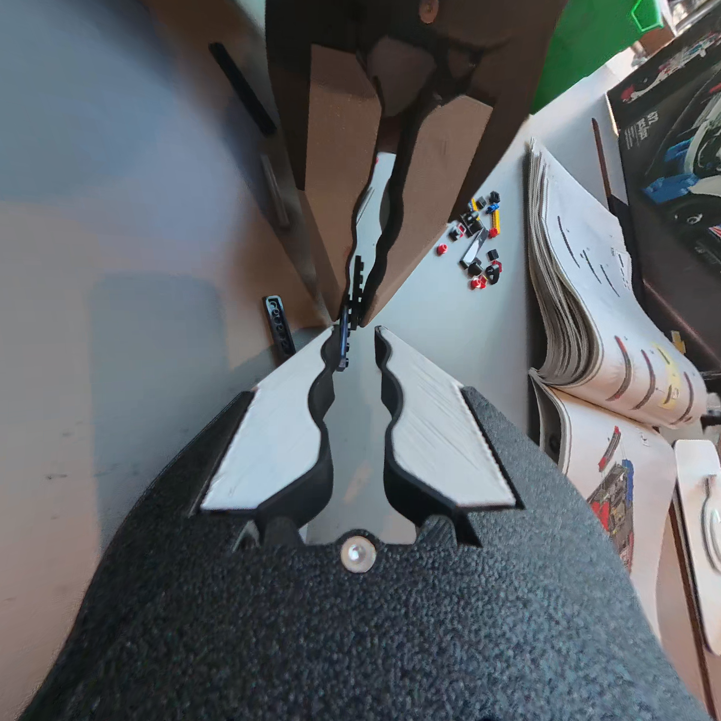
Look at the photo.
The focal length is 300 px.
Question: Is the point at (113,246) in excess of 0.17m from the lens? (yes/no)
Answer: No

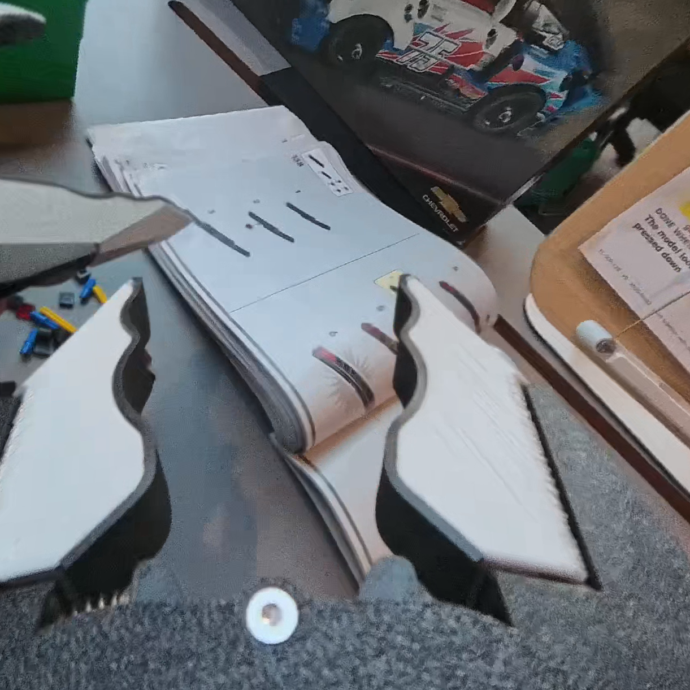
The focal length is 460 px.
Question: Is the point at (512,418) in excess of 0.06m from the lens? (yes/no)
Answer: Yes

